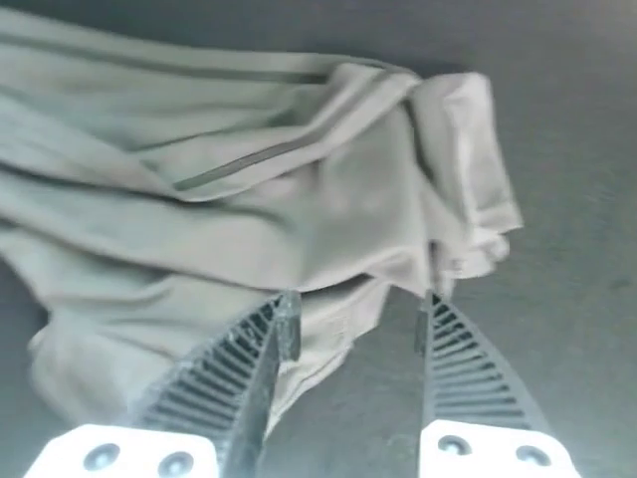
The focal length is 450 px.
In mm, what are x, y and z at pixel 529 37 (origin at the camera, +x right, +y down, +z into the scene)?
(125, -128, 285)

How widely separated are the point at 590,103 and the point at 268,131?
0.706ft

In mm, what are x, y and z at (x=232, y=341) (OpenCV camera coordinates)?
(-19, 19, 85)

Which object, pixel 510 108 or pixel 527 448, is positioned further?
pixel 510 108

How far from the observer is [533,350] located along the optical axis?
27.8 cm

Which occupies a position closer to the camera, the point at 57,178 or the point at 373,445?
the point at 57,178

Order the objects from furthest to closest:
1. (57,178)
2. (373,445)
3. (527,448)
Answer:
(373,445) → (57,178) → (527,448)

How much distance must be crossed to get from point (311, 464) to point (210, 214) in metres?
0.166

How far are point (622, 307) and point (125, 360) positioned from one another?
0.934 feet

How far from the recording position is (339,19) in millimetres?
278

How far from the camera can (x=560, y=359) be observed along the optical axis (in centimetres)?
27.9

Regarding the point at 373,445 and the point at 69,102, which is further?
the point at 373,445

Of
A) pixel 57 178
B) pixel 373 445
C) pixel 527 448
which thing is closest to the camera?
pixel 527 448

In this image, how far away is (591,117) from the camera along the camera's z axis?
28.5 cm

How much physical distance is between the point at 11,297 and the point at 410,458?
0.252 metres

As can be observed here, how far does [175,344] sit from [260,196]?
7.2 centimetres

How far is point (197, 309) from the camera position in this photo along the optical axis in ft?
0.635

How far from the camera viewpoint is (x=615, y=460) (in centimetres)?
27.9

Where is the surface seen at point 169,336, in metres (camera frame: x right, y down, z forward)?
(-0.068, 0.041, 0.191)

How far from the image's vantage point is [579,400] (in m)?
0.279

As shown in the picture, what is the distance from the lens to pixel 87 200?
0.193 meters

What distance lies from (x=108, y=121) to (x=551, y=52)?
0.858 ft

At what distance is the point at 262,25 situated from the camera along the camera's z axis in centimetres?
27.5
